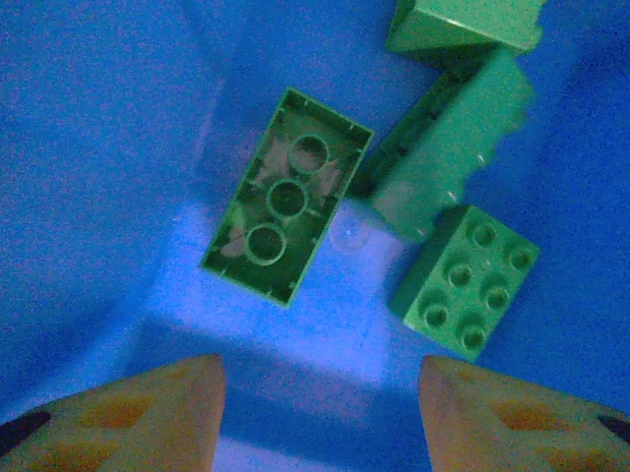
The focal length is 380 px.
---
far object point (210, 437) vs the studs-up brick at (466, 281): the studs-up brick at (466, 281)
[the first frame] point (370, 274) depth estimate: 6.0 inches
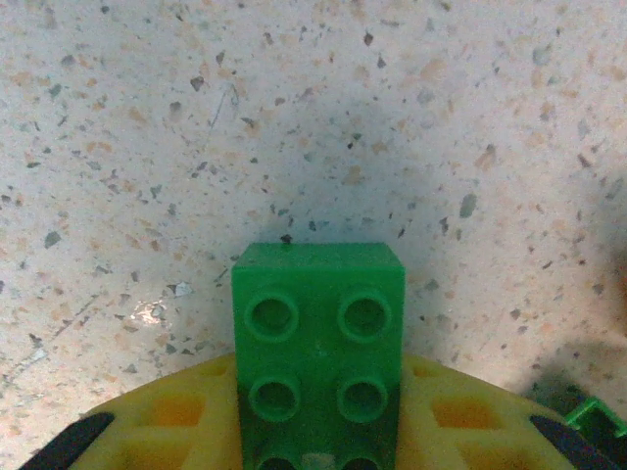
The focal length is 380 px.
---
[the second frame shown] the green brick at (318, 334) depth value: 2.8 inches
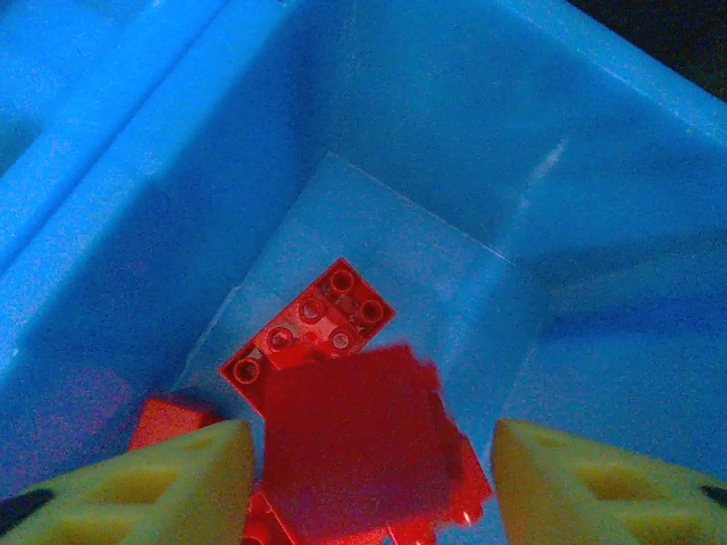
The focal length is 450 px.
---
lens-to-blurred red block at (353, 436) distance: 4.0 inches
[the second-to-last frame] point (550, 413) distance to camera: 2.5 inches
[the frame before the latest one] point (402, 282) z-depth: 2.7 inches
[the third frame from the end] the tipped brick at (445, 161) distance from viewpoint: 4.6 inches
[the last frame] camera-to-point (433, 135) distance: 5.9 inches
